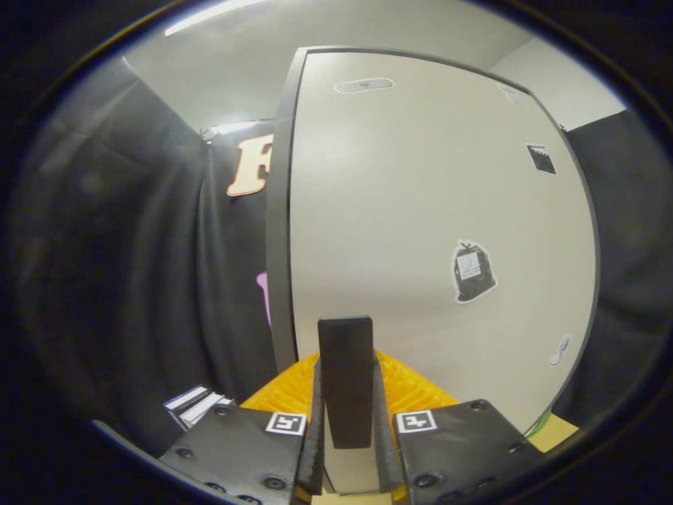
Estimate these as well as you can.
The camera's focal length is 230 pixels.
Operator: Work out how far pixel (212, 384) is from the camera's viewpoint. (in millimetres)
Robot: About 650 millimetres
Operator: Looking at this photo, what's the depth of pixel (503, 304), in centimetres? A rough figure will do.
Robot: About 15 centimetres
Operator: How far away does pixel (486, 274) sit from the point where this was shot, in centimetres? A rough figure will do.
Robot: About 15 centimetres
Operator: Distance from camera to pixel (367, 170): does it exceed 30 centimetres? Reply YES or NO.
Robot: NO
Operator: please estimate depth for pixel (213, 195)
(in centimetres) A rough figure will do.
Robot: About 82 centimetres
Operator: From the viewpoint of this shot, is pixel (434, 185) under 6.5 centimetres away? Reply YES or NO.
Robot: NO
